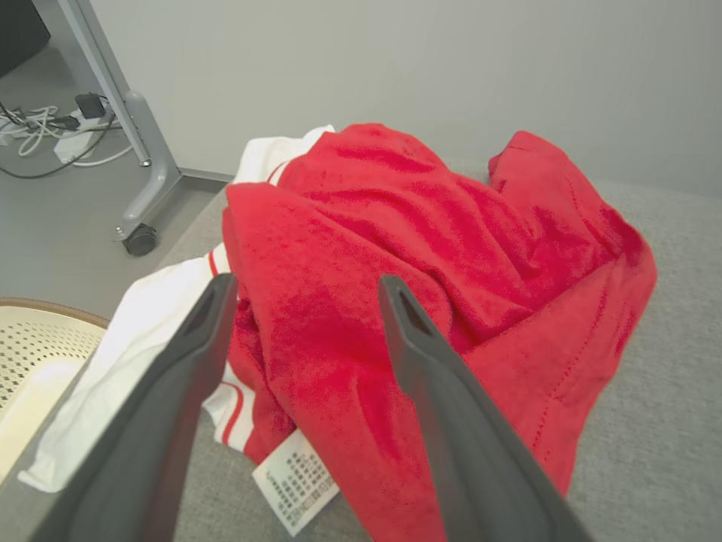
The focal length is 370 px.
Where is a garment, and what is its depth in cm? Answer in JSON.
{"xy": [424, 241], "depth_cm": 17.2}
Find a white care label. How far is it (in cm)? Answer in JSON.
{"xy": [296, 481], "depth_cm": 13.7}
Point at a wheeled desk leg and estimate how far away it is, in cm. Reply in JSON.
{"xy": [142, 158], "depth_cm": 83.0}
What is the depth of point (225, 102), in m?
0.627
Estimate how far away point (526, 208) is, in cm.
18.6
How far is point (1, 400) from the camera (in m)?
0.535
